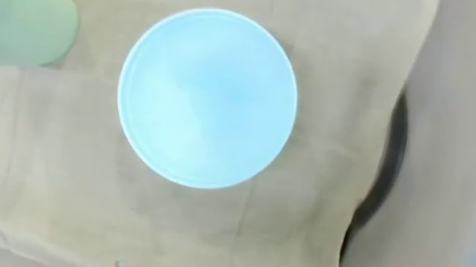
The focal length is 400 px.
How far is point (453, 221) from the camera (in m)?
0.30
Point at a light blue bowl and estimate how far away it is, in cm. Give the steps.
Pixel: (208, 90)
Edges: (207, 9), (207, 187)
Span in pixels = 187 − 9 = 178 px
Actual span ≈ 11.3 cm
Depth = focal length × actual span ÷ span in pixels = 400 × 11.3 ÷ 178 = 25.4 cm
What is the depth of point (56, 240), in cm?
31.5
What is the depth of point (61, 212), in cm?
31.5
